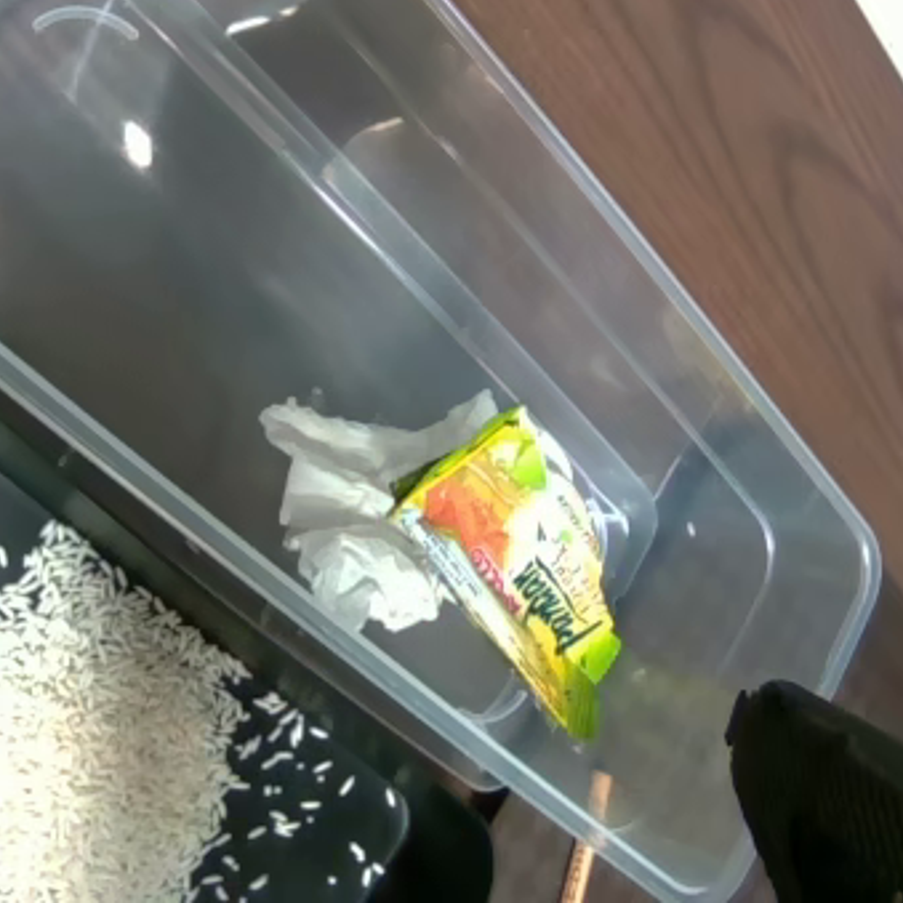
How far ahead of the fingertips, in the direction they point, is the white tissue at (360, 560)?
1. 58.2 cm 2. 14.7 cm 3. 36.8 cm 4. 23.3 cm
2. 14.7 cm
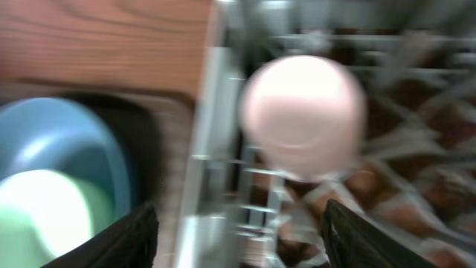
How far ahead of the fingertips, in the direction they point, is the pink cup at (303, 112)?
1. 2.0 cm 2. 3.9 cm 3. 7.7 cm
2. 3.9 cm
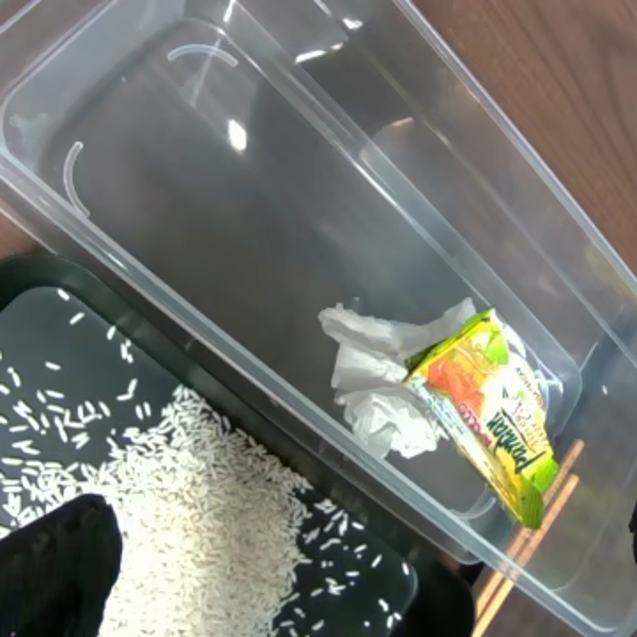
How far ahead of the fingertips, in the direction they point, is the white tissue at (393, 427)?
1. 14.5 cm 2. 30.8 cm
1. 14.5 cm
